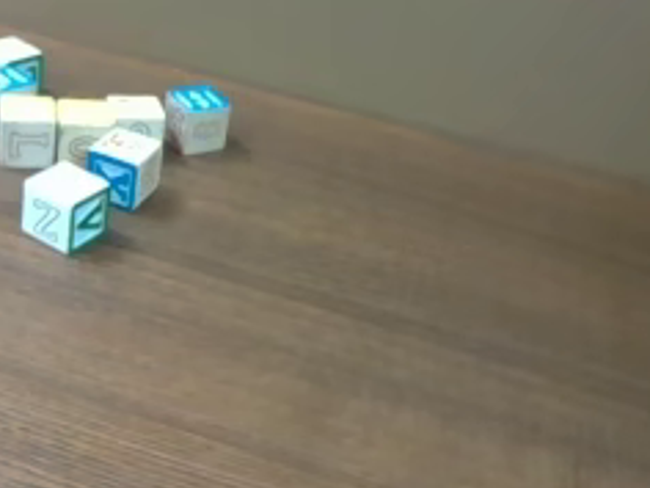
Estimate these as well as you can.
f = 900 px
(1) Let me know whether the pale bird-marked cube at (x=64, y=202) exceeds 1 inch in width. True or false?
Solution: true
